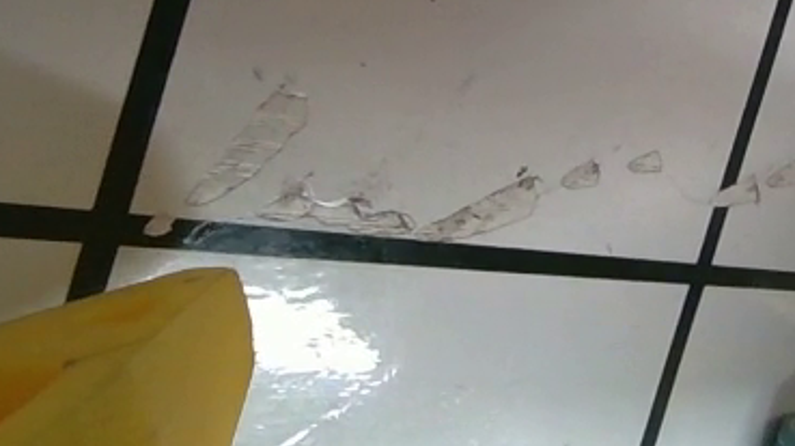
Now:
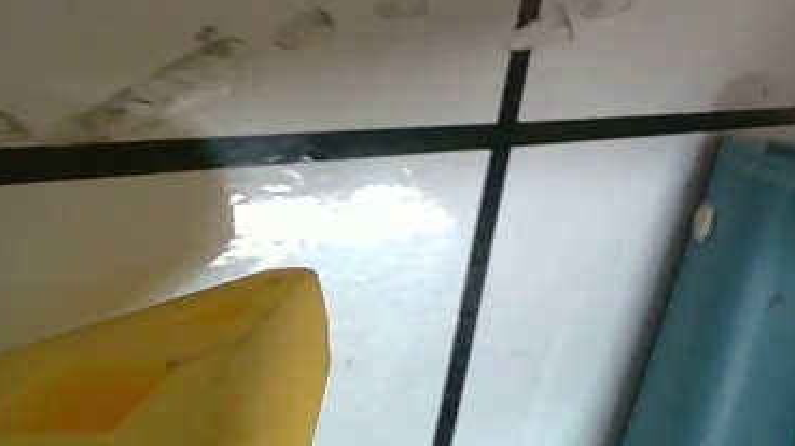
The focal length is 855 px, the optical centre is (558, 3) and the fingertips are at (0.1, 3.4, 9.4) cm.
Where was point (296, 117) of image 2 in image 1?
[565, 240]
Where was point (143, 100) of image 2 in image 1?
[476, 215]
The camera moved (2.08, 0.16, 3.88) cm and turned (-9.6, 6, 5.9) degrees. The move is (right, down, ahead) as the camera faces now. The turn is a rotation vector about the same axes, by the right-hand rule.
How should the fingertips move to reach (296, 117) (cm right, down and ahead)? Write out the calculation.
Same point in image 1: (565, 240)
Lens distortion: small
Without the rotation = (565, 240) rotated by (9.6, -6, -5.9) degrees = (493, 95)
Shift in x = 493 - 296 = 197 px
Pixels from centre = 493 - 558 = -65 px
Depth = (focal length * move right - pixels from centre * move ahead) / shift = (855 * 2.08 - (-65) * 3.88) / 197 = (1778.4 - (-252.2)) / 197 = 2030.6 / 197 = 10.3 cm
Right of the camera = (x - centre x) * depth / focal length = (296 - 558) * 10.3 / 855 = -3.2 cm
Down from the camera = (y - centre y) * depth / focal length = (117 - 3) * 10.3 / 855 = 1.4 cm
From the fingertips = (right, down, depth) - fingertips = (-3.2, 1.4, 10.3) - (0.1, 3.4, 9.4) = (-3.3, -2.0, 0.9) cm
Would closing now pinch that exact spot? no
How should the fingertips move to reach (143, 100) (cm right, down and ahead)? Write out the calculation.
Same point in image 1: (476, 215)
Lens distortion: small
Without the rotation = (476, 215) rotated by (9.6, -6, -5.9) degrees = (403, 81)
Shift in x = 403 - 143 = 260 px
Pixels from centre = 403 - 558 = -155 px
Depth = (focal length * move right - pixels from centre * move ahead) / shift = (855 * 2.08 - (-155) * 3.88) / 260 = (1778.4 - (-601.4)) / 260 = 2379.8 / 260 = 9.2 cm
Right of the camera = (x - centre x) * depth / focal length = (143 - 558) * 9.2 / 855 = -4.5 cm
Down from the camera = (y - centre y) * depth / focal length = (100 - 3) * 9.2 / 855 = 1.0 cm
From the fingertips = (right, down, depth) - fingertips = (-4.5, 1.0, 9.2) - (0.1, 3.4, 9.4) = (-4.6, -2.4, -0.2) cm
Would closing now pinch that exact spot? no
